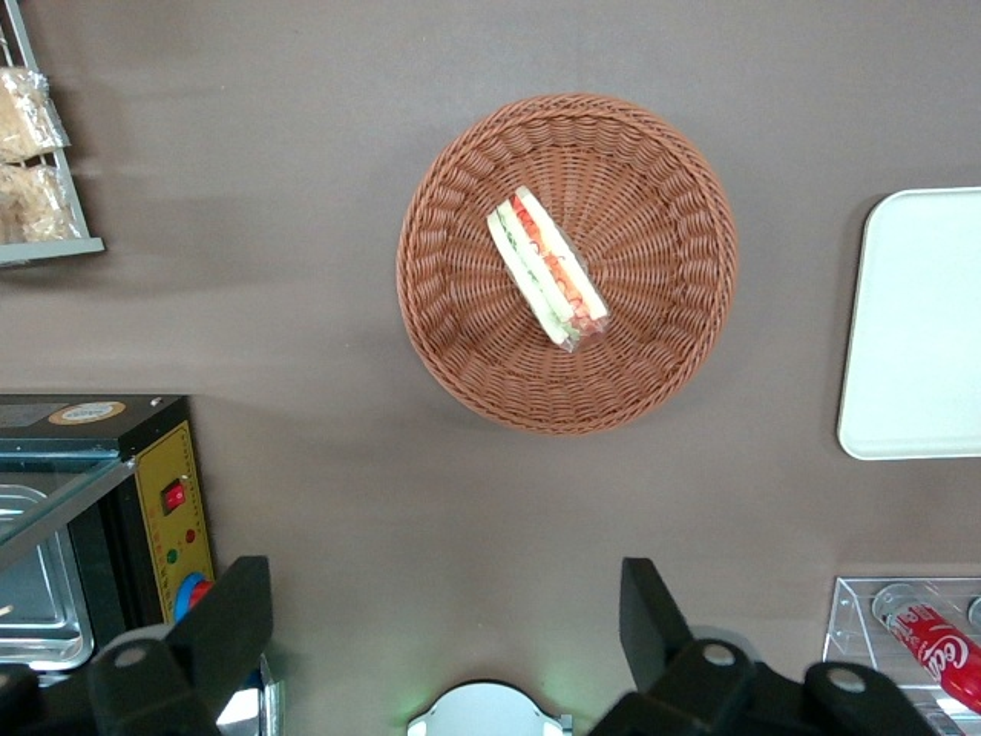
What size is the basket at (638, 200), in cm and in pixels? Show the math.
Physical size ≈ 28.9 cm
Edges: (543, 431), (591, 95)
Size in pixels = √((591 - 543)² + (431 - 95)²) = 339 px
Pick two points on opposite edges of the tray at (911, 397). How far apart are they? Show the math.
Physical size ≈ 26.7 cm
Edges: (909, 190), (909, 457)
Size in pixels = 457 - 190 = 267 px
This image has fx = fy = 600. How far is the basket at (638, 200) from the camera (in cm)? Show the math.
Distance from the camera = focal length · physical size / size in pixels = 600 · 28.9 / 339 = 51.2 cm
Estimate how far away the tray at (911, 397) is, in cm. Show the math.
Distance from the camera = focal length · physical size / size in pixels = 600 · 26.7 / 267 = 60.0 cm
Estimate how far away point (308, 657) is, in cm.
70.4
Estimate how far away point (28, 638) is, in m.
0.566
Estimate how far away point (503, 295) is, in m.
0.562
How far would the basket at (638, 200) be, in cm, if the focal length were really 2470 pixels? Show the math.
Distance from the camera = focal length · physical size / size in pixels = 2470 · 28.9 / 339 = 210.6 cm
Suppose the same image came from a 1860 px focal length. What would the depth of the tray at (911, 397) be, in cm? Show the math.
Distance from the camera = focal length · physical size / size in pixels = 1860 · 26.7 / 267 = 186.0 cm
